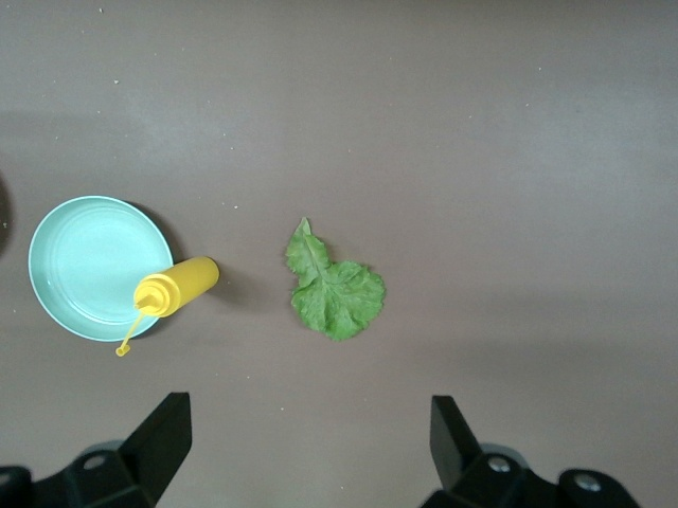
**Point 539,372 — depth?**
568 mm

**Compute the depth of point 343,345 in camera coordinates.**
574 mm

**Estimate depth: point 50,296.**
563 mm

